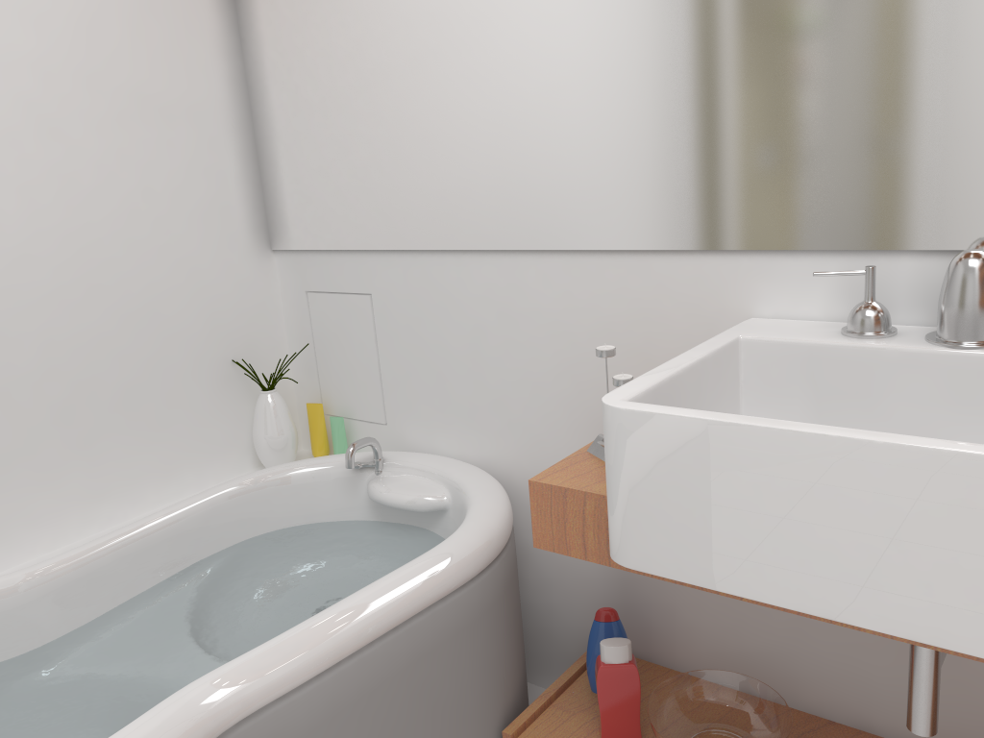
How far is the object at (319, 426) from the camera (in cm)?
225.8
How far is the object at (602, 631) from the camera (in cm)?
170.3
